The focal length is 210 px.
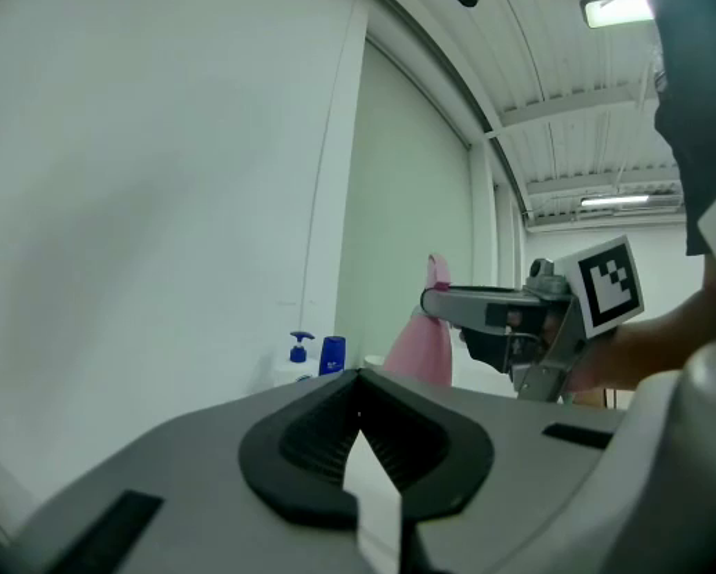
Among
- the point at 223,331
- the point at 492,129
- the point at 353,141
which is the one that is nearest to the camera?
the point at 223,331

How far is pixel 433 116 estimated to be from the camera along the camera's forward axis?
1240 mm

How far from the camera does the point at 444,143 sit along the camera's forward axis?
4.414 feet

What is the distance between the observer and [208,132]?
0.929 feet

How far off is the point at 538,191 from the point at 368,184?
347.4 centimetres

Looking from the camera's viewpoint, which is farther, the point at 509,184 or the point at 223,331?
the point at 509,184

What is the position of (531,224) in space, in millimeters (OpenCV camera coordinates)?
(3621, -1196, 3496)

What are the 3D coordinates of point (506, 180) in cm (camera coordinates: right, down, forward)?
(203.1, -138.7, 225.7)

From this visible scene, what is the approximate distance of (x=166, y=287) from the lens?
0.277 metres

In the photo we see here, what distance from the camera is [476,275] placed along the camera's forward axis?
66.71 inches

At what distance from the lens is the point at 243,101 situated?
31.5cm

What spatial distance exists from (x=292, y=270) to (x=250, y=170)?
228 mm

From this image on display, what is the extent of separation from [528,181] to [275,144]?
3.918 metres

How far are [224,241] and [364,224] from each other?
1.766 feet

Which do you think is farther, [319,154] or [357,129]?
[357,129]

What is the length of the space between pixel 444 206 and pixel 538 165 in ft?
7.976

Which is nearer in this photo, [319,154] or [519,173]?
[319,154]

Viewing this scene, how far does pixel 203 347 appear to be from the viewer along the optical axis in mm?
323

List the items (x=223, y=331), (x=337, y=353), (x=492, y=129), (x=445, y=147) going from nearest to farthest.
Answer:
(x=223, y=331) < (x=337, y=353) < (x=445, y=147) < (x=492, y=129)

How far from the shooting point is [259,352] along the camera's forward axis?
1.293ft

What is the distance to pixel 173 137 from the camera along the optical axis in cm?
24.3

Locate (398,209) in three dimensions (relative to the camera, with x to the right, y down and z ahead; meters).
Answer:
(0.195, -0.363, 0.930)

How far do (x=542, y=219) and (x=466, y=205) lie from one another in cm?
345.6
